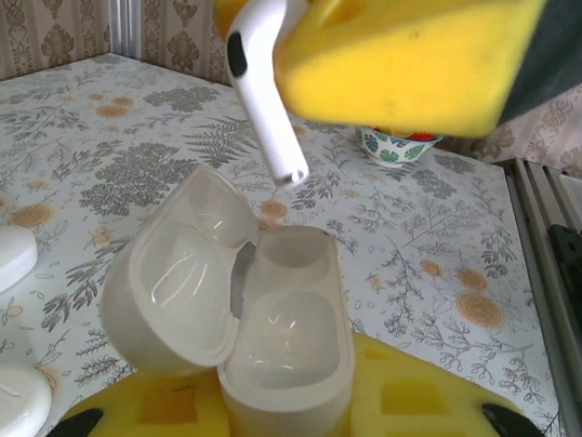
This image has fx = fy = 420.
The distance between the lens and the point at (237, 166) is 0.494 m.
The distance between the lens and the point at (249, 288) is 0.080 m.
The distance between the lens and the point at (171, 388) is 0.068 m.
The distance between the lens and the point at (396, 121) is 0.070 m.
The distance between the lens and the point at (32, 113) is 0.512 m.
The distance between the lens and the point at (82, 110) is 0.543 m.
